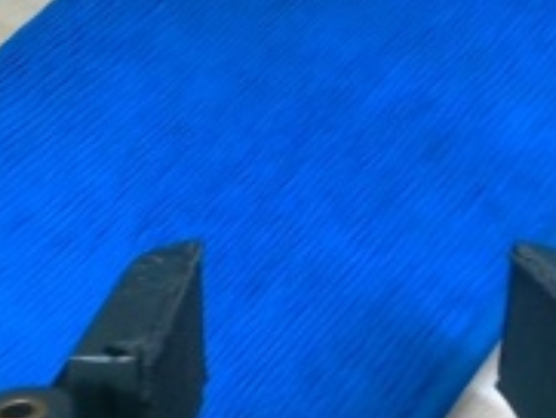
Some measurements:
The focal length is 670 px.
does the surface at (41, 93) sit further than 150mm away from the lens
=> yes
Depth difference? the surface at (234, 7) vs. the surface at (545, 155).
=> 36mm
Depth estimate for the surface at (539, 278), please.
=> 88mm
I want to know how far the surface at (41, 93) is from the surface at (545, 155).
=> 134mm
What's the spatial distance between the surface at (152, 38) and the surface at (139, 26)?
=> 7mm
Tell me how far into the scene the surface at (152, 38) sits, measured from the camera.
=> 192mm
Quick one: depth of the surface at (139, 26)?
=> 195mm
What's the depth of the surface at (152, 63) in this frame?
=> 187mm
